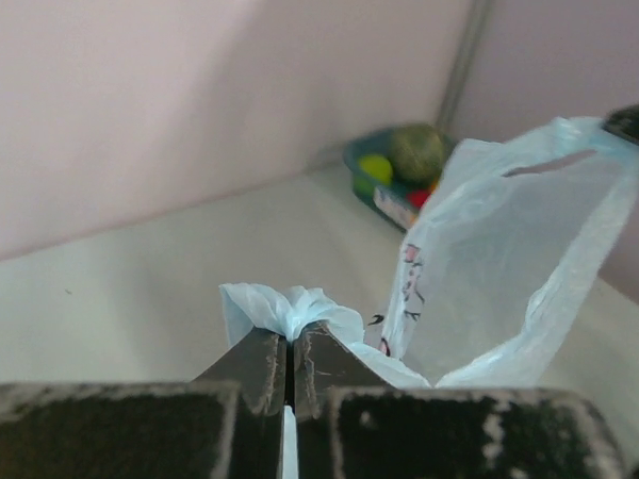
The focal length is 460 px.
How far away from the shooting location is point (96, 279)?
2.246 ft

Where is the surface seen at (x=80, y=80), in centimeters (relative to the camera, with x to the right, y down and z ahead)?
(-32.4, -21.5, 60.4)

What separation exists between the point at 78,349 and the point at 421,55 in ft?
2.66

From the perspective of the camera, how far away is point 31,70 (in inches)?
22.23

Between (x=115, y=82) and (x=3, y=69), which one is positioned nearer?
(x=3, y=69)

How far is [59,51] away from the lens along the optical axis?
569mm

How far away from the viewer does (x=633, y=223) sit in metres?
0.81

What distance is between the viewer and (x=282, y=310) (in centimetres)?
12.2

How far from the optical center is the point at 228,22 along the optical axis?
0.67 meters

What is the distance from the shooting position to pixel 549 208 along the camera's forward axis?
1.059ft

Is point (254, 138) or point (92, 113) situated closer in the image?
point (92, 113)

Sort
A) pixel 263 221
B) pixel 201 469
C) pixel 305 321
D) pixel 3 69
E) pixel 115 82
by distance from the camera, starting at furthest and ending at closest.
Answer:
pixel 263 221, pixel 115 82, pixel 3 69, pixel 305 321, pixel 201 469

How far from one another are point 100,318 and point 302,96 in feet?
1.66

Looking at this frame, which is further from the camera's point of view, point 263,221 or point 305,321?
point 263,221

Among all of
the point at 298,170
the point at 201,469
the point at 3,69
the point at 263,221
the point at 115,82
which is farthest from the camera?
the point at 298,170

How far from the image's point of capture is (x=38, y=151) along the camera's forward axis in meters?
0.63

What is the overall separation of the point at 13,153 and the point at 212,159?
304mm

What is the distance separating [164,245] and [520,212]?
0.58m

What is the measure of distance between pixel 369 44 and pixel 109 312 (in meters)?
0.64

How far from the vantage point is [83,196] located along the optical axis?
70.7 centimetres

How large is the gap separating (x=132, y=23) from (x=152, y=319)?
0.41 meters

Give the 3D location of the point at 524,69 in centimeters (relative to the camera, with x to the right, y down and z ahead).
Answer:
(39.0, -32.4, 89.4)

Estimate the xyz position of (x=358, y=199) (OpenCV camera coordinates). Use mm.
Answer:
(74, -78, 902)
